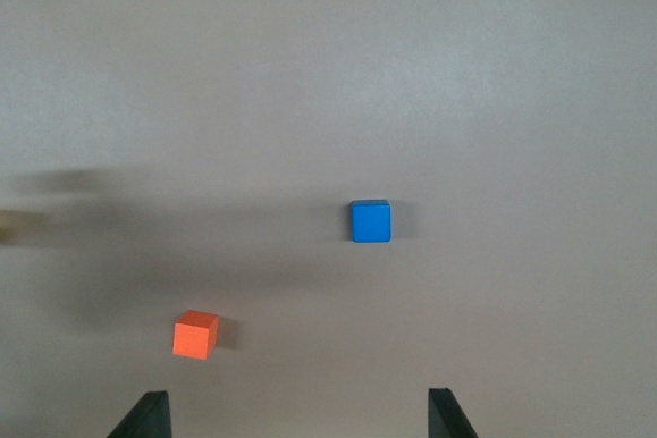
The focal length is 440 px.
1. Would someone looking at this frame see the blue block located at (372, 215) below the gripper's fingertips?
no
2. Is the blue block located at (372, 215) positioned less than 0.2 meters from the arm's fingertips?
no
